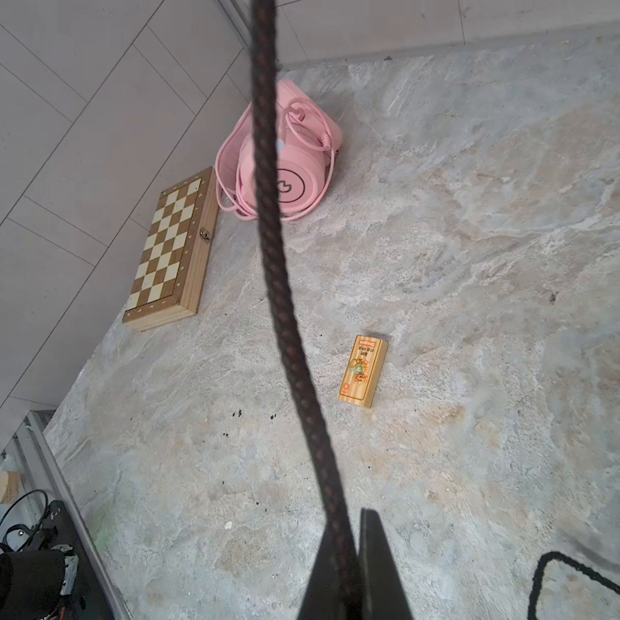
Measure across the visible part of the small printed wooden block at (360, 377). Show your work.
True size: about 5.9 cm
Opposite edges: (353, 403), (373, 337)
Apparent size = sqrt((373 - 353)^2 + (403 - 337)^2) = 69 px
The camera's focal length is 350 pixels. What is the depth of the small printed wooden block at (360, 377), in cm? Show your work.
Distance from the camera = focal length * true size / apparent size = 350 * 5.9 / 69 = 29.9 cm
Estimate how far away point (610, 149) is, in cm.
30.2
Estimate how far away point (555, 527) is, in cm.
22.6
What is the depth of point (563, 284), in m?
0.28
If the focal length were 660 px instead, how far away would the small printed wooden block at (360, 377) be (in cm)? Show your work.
Distance from the camera = focal length * true size / apparent size = 660 * 5.9 / 69 = 56.4 cm
